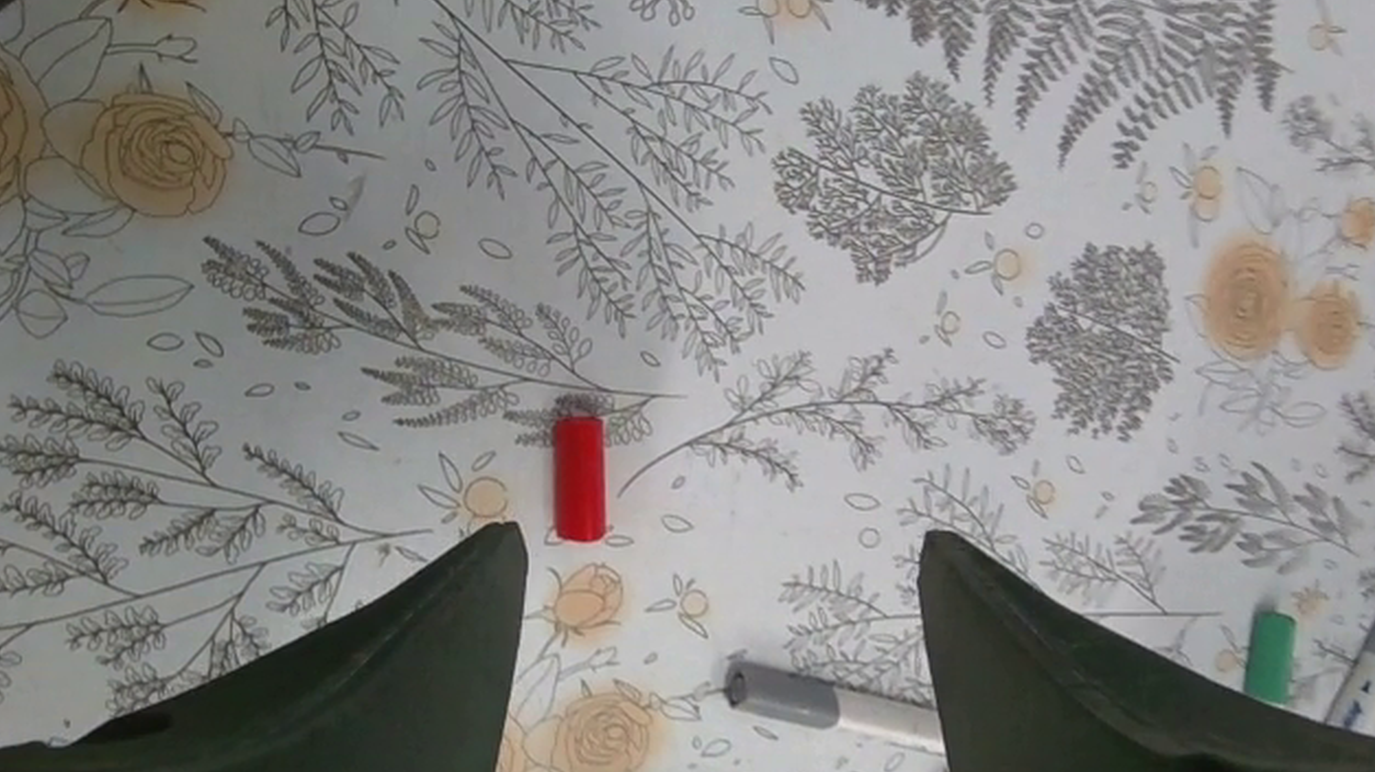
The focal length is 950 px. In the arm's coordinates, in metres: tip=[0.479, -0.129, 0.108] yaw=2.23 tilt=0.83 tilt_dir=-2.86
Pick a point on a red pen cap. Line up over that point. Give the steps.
Red pen cap: pixel (577, 433)
Going straight down, the gripper lands at: (591, 463)
Error right in the image ≈ -0.003 m
Error up in the image ≈ 0.007 m
Image right, in the arm's axes = (cos(yaw), sin(yaw)) = (cos(2.23), sin(2.23)) = (-0.612, 0.790)
Image up, in the arm's axes = (-sin(yaw), cos(yaw)) = (-0.790, -0.612)
Move = error right × image right + error up × image up = -0.003 × (-0.612, 0.790) + 0.007 × (-0.790, -0.612) = (-0.004, -0.007) m
Target = tip + move = (0.479, -0.129) + (-0.004, -0.007) = (0.475, -0.136) m
Length of the move = √((-0.004)² + (-0.007)²) = 0.008 m
Lined up before the move (within 0.02 m)? 0.008 < 0.02, so yes
